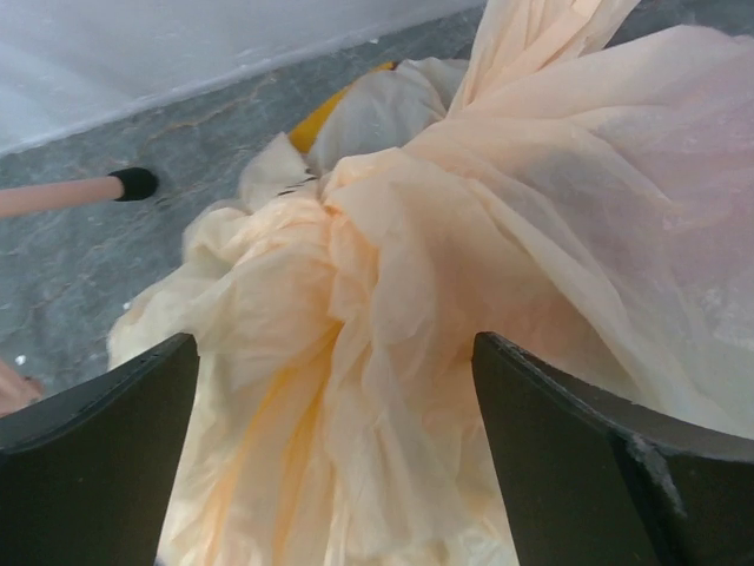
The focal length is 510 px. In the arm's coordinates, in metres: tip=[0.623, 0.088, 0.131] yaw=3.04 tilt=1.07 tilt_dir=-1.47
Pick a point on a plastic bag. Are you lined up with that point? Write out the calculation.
Plastic bag: pixel (596, 221)
Where the gripper would land if lowered vertically: (335, 343)
Error right in the picture ≈ 0.073 m
Error up in the picture ≈ 0.034 m
Picture right, in the arm's axes = (cos(yaw), sin(yaw)) = (cos(3.04), sin(3.04)) = (-0.995, 0.101)
Picture up, in the arm's axes = (-sin(yaw), cos(yaw)) = (-0.101, -0.995)
Move = error right × picture right + error up × picture up = 0.073 × (-0.995, 0.101) + 0.034 × (-0.101, -0.995) = (-0.076, -0.026) m
New position = tip + move = (0.623, 0.088) + (-0.076, -0.026) = (0.547, 0.062) m
Distance to move = √((-0.076)² + (-0.026)²) = 0.080 m
Lined up (within 0.02 m)? 0.080 ≥ 0.02, so no
